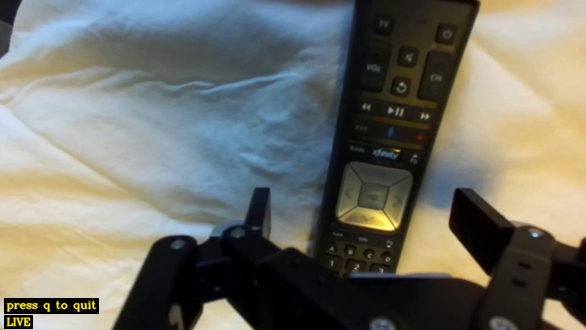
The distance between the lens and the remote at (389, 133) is 15.5 cm.
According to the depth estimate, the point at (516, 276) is 8.7 cm from the camera.
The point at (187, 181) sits 19.0 cm from the camera.
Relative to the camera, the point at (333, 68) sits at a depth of 16.7 cm.
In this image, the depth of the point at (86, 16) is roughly 16.8 cm.
